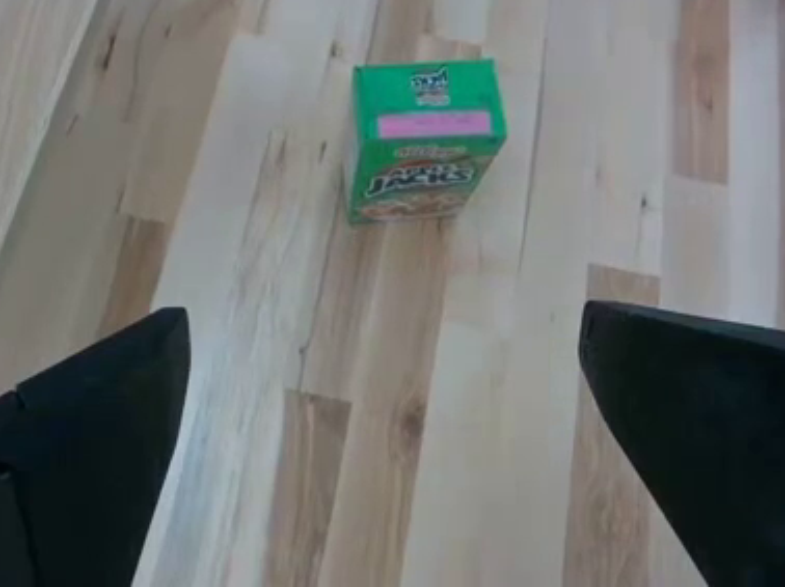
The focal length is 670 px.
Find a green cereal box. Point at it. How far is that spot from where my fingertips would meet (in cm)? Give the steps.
Where the fingertips would meet: at (384, 337), depth ≈ 11.0 cm
Green cereal box: at (428, 110), depth ≈ 32.4 cm
Ahead = object depth − fingertip depth = 32.4 − 11.0 = 21.4 cm
Right of the fingertips ≈ 4.1 cm
Down from the fingertips ≈ -7.2 cm
Distance = √(ahead² + right² + down²) = √(21.4² + 4.1² + (-7.2)²) = 22.9 cm
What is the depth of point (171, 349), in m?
0.098
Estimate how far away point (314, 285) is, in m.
0.421
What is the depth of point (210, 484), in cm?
38.0
